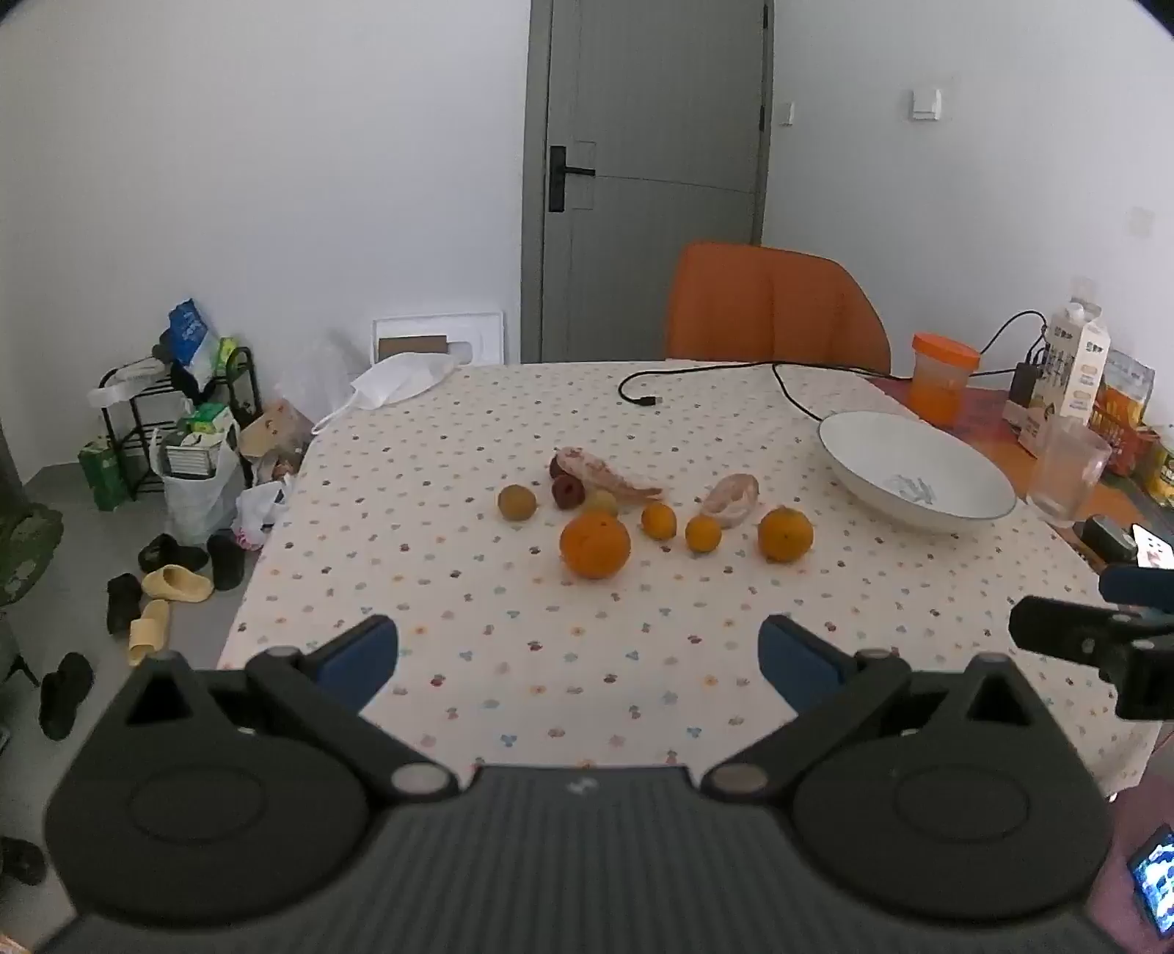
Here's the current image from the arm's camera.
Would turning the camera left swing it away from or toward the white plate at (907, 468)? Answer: Away from
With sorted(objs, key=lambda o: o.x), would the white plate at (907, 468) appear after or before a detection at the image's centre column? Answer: After
